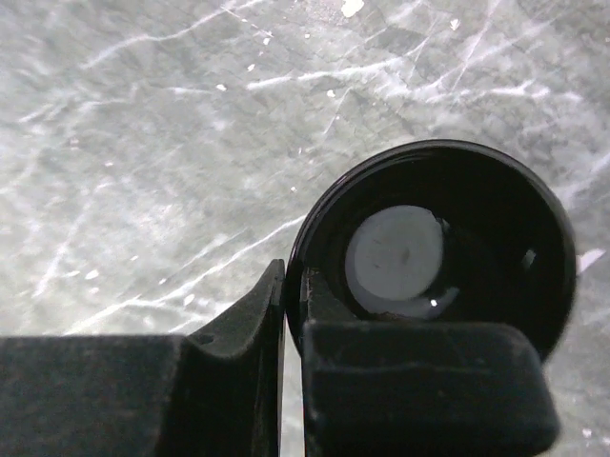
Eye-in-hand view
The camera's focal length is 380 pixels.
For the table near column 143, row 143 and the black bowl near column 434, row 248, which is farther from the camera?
The table.
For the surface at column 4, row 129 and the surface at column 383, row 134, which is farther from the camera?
The surface at column 4, row 129.
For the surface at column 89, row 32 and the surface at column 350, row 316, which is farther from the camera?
The surface at column 89, row 32.
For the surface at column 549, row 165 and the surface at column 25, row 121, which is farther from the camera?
The surface at column 25, row 121.
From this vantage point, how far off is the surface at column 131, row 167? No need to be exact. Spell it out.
Twenty-two centimetres.
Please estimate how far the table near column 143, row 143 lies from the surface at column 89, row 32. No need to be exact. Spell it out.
Seven centimetres.
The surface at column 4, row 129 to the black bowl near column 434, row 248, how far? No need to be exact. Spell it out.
Twenty-seven centimetres.
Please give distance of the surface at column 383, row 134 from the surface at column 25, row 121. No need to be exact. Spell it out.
Twenty-two centimetres.
